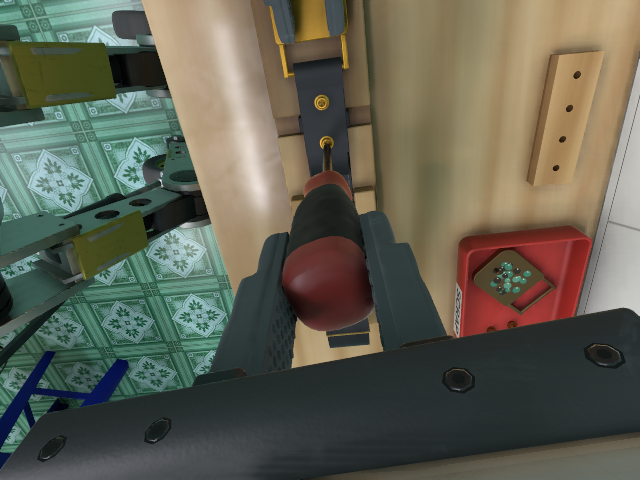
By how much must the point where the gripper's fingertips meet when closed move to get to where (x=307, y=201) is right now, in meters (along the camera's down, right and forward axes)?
(-0.018, -0.009, 0.007)

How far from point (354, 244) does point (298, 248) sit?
0.019 metres

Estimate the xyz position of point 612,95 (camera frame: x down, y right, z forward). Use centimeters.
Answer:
(-12.5, 25.4, 31.7)

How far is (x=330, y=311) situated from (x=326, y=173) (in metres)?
0.093

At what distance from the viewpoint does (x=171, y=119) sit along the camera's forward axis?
1.105 meters

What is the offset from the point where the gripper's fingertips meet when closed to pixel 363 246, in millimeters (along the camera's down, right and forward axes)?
(1, 12, -19)

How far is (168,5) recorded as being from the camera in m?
0.289

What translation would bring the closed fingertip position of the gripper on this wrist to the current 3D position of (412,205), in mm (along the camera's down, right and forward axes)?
(-36, 89, 216)

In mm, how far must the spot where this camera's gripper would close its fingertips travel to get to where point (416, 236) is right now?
252

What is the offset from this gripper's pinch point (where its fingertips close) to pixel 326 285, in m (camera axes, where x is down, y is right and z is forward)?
(0.013, -0.002, -0.038)

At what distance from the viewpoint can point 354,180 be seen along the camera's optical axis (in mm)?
325

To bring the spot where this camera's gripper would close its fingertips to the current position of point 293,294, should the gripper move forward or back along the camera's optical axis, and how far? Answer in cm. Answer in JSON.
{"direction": "back", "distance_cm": 3.5}

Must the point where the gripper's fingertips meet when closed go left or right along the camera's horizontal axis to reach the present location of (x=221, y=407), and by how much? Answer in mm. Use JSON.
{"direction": "left", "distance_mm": 21}

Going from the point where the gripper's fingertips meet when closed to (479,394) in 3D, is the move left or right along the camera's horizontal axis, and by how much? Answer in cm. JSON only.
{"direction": "right", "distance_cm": 1.9}

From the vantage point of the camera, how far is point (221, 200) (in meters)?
0.368

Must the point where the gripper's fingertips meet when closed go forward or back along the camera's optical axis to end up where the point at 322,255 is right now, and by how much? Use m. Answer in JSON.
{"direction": "back", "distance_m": 0.037}

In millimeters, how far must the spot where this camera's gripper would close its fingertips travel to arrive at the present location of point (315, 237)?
28

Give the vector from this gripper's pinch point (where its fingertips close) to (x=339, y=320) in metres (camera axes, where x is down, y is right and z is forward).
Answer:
(0.025, 0.003, -0.032)

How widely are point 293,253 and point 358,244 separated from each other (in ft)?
0.074

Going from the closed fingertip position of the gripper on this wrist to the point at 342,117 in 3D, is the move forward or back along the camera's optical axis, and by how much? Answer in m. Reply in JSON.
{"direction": "forward", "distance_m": 0.139}
